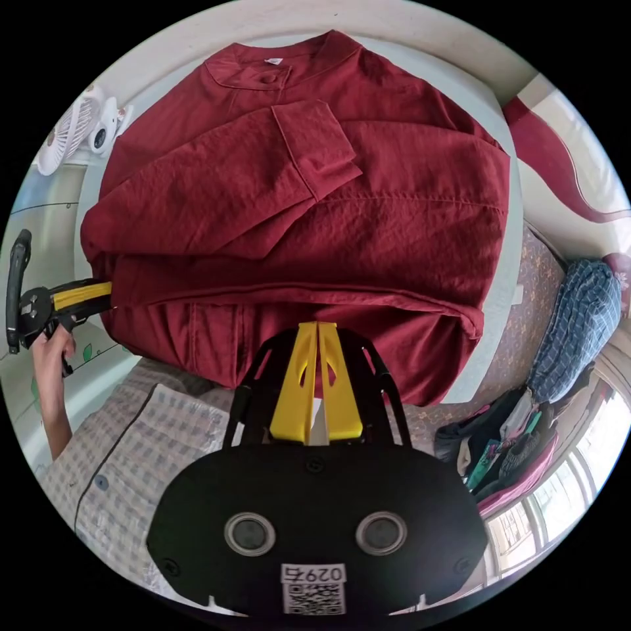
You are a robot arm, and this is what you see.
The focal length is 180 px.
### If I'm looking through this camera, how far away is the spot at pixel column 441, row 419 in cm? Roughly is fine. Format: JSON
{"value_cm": 58}

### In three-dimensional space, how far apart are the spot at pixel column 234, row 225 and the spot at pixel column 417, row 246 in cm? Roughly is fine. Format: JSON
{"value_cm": 17}

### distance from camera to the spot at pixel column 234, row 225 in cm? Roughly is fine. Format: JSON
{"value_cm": 14}

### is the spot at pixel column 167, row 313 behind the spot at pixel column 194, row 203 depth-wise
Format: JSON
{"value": true}

